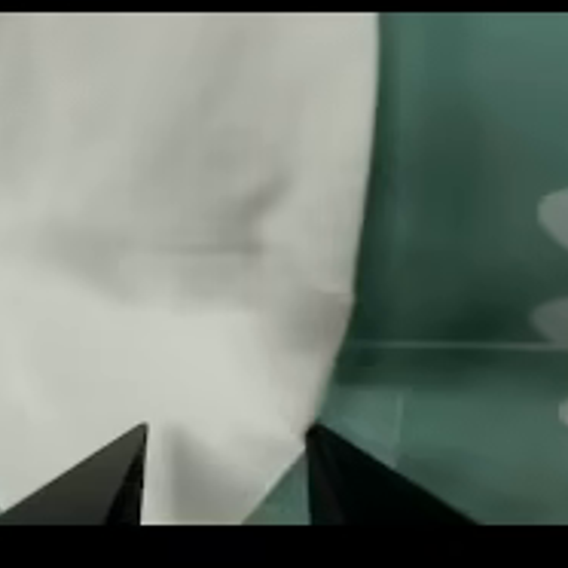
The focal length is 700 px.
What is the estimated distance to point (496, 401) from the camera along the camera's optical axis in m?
0.144

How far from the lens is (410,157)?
0.122m

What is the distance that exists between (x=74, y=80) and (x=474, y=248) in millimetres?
89

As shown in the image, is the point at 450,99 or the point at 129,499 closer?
the point at 450,99

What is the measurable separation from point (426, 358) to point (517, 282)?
25 millimetres

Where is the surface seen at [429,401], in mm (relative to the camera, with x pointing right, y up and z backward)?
(31, -25, -152)

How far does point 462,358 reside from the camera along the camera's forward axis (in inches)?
5.55

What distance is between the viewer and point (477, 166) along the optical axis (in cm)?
11.8

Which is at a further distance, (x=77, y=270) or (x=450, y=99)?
(x=77, y=270)

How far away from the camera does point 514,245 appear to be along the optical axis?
0.125 m

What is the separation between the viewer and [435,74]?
0.370ft

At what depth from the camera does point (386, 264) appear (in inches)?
5.31

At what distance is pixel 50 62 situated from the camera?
0.486ft

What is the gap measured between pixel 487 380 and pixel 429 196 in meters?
0.041

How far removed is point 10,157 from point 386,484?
117 millimetres

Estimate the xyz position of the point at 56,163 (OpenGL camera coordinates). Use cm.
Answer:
(-5.3, 2.8, -16.0)

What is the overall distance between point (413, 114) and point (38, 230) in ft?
0.324

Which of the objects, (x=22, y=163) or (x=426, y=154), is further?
(x=22, y=163)

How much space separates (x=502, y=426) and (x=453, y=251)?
0.041 meters

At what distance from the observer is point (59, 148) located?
0.517 ft

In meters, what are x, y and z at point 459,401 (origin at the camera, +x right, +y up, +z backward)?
(0.036, -0.025, -0.149)
